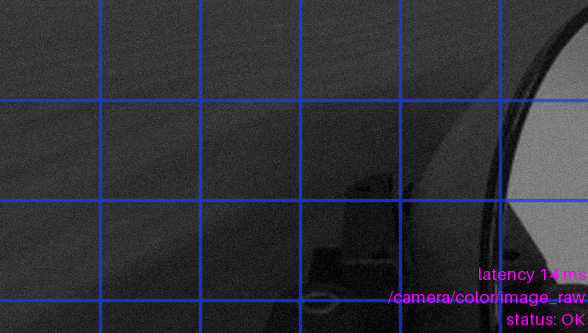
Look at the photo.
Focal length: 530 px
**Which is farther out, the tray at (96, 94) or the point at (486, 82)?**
the point at (486, 82)

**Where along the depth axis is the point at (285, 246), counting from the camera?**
5 inches

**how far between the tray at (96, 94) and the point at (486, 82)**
4 inches

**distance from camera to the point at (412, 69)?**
6 inches

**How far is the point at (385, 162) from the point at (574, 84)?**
2 inches

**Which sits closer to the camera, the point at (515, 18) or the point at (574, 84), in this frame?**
the point at (574, 84)

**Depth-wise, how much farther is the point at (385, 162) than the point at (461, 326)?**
3 inches

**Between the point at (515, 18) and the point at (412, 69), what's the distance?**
2 inches

